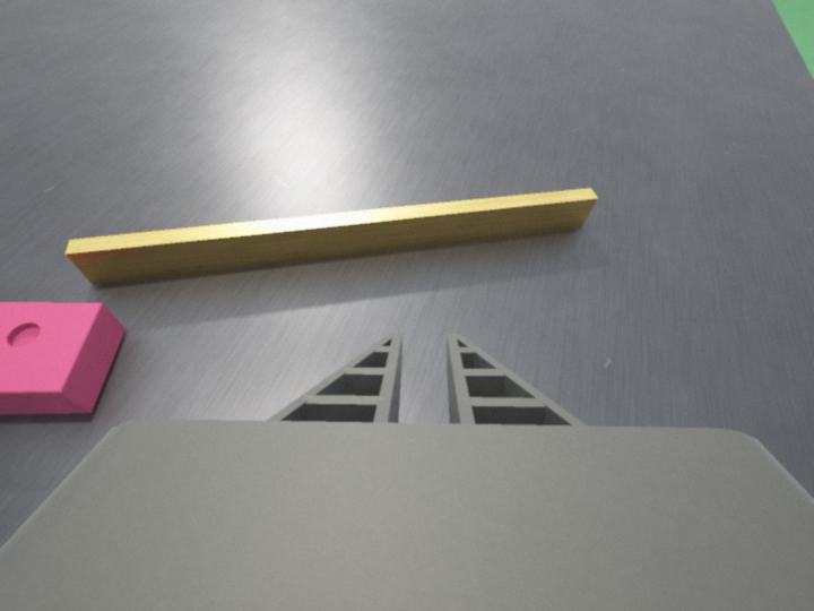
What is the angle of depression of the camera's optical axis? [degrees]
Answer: ~54 degrees
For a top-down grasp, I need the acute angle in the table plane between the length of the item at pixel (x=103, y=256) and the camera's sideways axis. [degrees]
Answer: ~13 degrees
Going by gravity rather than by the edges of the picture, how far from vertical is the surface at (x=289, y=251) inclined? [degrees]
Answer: ~0 degrees
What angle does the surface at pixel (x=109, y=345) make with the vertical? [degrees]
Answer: ~0 degrees
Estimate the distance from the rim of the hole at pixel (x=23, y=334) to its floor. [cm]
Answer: ~0.3 cm
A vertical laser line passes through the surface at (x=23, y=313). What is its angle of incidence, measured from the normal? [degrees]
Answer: ~0 degrees
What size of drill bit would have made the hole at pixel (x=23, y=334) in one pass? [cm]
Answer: ~1.2 cm
